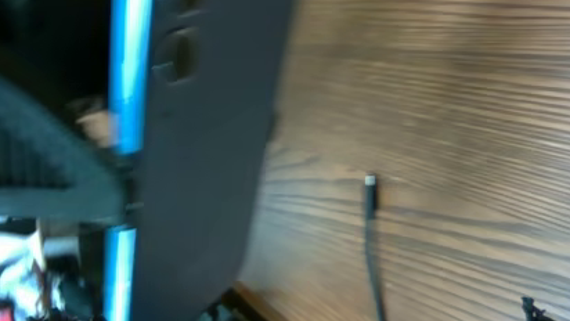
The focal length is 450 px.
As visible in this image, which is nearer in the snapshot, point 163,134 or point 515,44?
point 163,134

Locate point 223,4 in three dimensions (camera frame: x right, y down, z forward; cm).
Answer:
(-1.7, -4.3, 12.6)

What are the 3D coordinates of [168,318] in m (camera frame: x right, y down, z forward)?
(-0.042, 0.058, 0.164)

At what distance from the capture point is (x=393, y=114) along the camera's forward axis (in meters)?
0.306

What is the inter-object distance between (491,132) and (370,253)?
14.0 cm

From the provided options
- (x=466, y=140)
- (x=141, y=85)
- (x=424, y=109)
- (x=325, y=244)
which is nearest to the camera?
(x=141, y=85)

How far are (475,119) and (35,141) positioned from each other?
22.3 cm

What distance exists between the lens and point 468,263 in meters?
0.272

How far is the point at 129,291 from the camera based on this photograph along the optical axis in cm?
13.7

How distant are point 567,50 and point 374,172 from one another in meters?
0.151

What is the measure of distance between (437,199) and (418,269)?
5.4 centimetres

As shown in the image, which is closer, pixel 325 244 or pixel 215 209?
pixel 215 209

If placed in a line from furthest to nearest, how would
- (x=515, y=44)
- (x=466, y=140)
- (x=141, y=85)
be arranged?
(x=466, y=140), (x=515, y=44), (x=141, y=85)

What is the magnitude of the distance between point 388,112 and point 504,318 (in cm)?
14.9

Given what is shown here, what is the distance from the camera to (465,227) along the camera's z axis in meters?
0.270

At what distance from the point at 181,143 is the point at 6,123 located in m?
0.044

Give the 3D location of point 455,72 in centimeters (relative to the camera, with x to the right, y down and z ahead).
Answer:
(10.1, -5.2, 26.2)

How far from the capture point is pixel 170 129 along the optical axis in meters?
0.126

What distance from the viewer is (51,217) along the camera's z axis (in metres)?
0.127

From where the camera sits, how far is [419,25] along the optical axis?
10.95 inches

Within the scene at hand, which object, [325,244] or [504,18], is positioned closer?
[504,18]

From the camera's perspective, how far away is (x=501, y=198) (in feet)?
0.813

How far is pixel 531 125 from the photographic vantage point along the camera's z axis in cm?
22.9
